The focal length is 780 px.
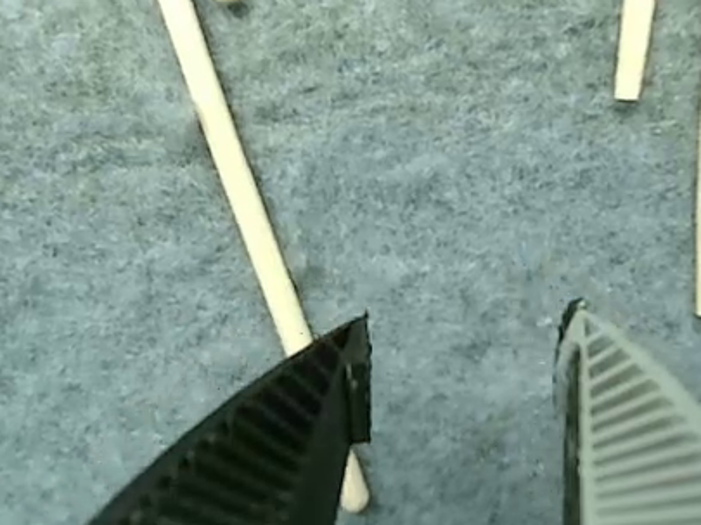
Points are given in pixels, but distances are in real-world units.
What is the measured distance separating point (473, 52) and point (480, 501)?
0.283 ft

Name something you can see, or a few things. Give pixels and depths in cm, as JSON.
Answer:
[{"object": "long chopstick", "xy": [215, 122], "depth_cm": 14.6}]

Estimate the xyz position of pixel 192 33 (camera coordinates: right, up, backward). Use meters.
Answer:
(-0.029, 0.042, -0.144)

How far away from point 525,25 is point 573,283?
0.048 metres

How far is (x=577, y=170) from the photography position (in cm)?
14.0

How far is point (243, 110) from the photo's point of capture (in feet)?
0.484

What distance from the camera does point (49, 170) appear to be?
155 mm

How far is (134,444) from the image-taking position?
163mm

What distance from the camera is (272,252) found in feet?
0.490

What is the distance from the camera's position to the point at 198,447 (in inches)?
4.07

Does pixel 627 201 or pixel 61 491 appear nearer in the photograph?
pixel 627 201

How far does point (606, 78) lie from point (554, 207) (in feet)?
0.082

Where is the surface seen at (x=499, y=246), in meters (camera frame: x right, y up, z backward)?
(0.028, 0.003, -0.145)

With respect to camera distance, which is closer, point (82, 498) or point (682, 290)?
point (682, 290)

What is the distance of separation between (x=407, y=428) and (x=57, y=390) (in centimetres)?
7.0

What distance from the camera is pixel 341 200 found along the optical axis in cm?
14.8

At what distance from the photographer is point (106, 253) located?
0.513 ft
